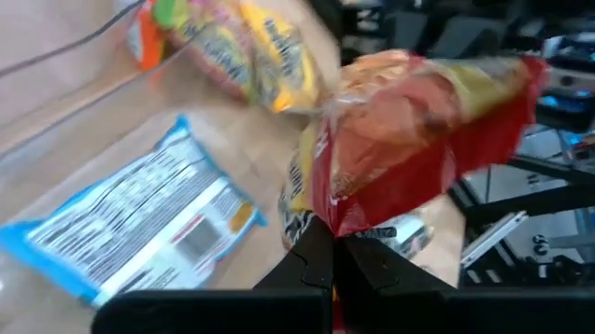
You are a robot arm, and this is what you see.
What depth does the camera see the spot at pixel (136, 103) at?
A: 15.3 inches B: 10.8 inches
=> B
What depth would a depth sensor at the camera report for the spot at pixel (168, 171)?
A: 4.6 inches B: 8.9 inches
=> B
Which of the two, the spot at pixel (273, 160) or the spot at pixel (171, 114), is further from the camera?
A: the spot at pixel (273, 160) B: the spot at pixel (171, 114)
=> A
